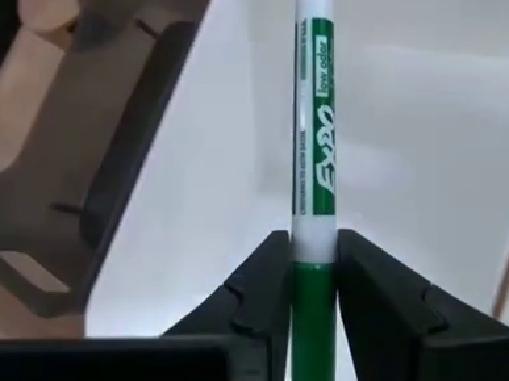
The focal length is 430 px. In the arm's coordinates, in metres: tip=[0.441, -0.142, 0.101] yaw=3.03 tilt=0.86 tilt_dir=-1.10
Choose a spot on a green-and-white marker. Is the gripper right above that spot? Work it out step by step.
Green-and-white marker: pixel (313, 199)
Going straight down, the gripper lands at: (318, 246)
Gap right in the picture ≈ 0.008 m
Gap up in the picture ≈ 0.008 m
Picture right, in the arm's axes = (cos(yaw), sin(yaw)) = (cos(3.03), sin(3.03)) = (-0.994, 0.111)
Picture up, in the arm's axes = (-sin(yaw), cos(yaw)) = (-0.111, -0.994)
Move = gap right × picture right + gap up × picture up = 0.008 × (-0.994, 0.111) + 0.008 × (-0.111, -0.994) = (-0.009, -0.007) m
New position = tip + move = (0.441, -0.142) + (-0.009, -0.007) = (0.432, -0.149) m
Length of the move = √((-0.009)² + (-0.007)²) = 0.011 m
Lined up (within 0.02 m)? 0.011 < 0.02, so yes
